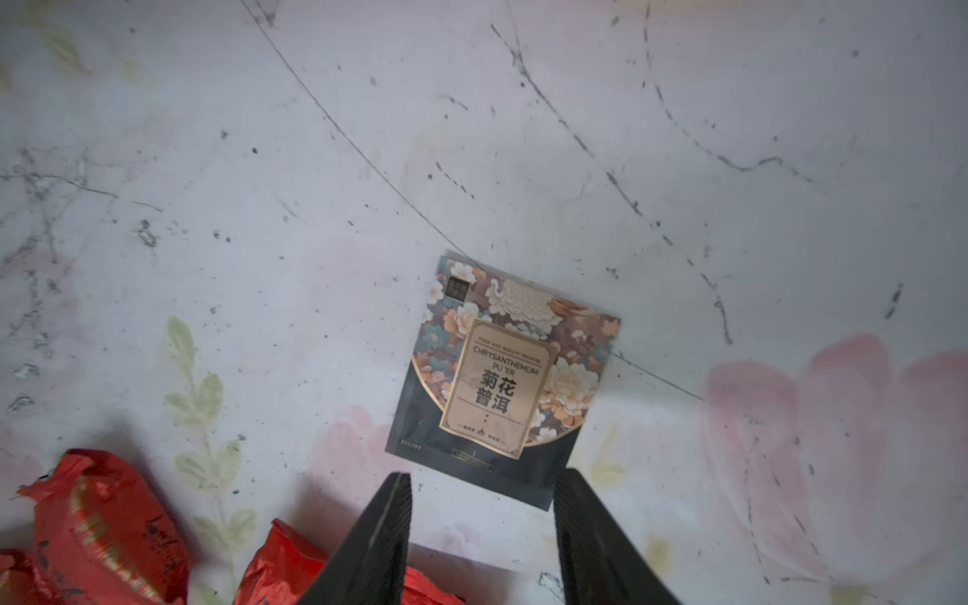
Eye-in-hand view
1. Align with the packet @ (512,349): left or right?
(A) right
(B) left
(A)
2. Robot self-check: advance 36 mm in gripper direction; still short of the packet @ (512,349)?
(A) No
(B) Yes
(B)
